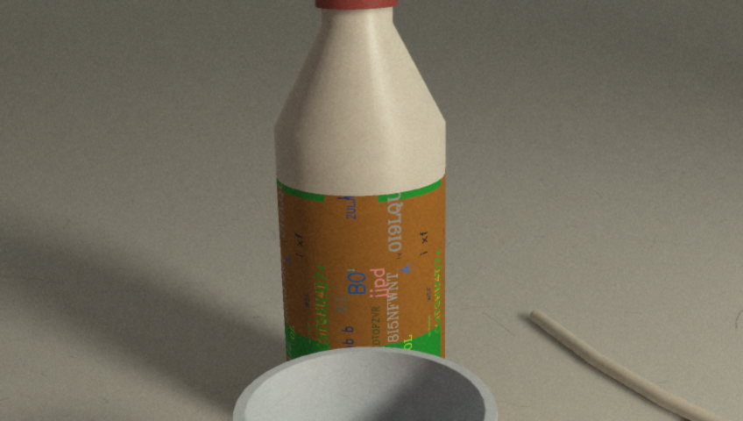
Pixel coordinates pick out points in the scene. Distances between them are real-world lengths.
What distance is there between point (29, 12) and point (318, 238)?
6.866 ft

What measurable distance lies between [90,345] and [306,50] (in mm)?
1059

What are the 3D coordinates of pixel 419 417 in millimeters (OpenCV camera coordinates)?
(14, 61, 268)

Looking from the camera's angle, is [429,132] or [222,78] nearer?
[429,132]

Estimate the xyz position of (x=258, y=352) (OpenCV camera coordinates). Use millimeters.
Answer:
(-56, 70, 451)

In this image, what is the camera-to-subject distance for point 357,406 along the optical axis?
0.890ft

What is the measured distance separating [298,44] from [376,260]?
4.132 ft

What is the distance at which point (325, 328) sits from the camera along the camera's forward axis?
1.106ft

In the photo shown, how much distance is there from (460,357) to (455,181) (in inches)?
12.09

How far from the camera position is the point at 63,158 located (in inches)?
32.70

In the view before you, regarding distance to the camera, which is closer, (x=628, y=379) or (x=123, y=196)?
(x=628, y=379)

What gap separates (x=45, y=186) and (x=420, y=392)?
55.9cm

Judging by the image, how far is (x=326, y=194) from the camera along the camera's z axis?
32.0 cm

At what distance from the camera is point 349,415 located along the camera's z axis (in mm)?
272

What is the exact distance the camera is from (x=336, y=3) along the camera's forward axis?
0.316m

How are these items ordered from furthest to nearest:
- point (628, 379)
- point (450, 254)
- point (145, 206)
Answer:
point (145, 206) → point (450, 254) → point (628, 379)

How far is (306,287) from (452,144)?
0.530 meters

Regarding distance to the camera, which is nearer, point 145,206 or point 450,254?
point 450,254

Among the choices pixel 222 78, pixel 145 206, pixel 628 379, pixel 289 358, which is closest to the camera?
pixel 289 358

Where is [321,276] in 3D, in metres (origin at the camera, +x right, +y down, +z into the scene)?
(-0.018, 0.024, 0.331)

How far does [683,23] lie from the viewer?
1.708 metres

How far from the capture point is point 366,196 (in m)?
0.318

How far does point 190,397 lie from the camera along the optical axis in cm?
40.9
